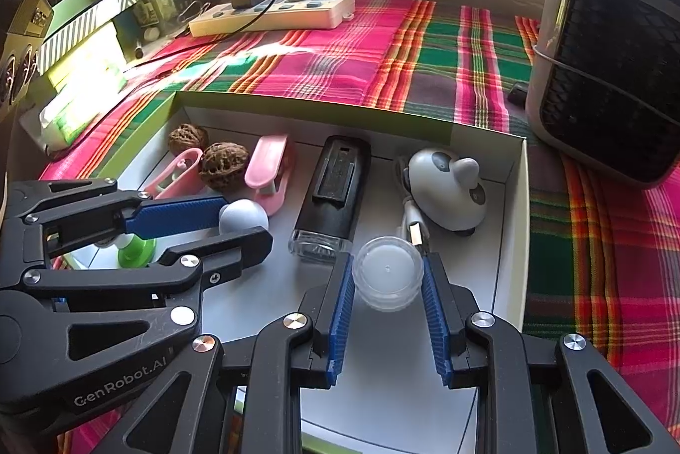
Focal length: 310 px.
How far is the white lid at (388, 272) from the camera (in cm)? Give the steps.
Real size ~ 2.9 cm
Endpoints: (388, 236), (388, 312)
Size in pixels = 312 - 236 = 76 px
Depth = focal length * real size / size in pixels = 310 * 2.9 / 76 = 11.8 cm
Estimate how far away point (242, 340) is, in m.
0.074
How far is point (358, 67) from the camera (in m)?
0.250
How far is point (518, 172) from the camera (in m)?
0.137
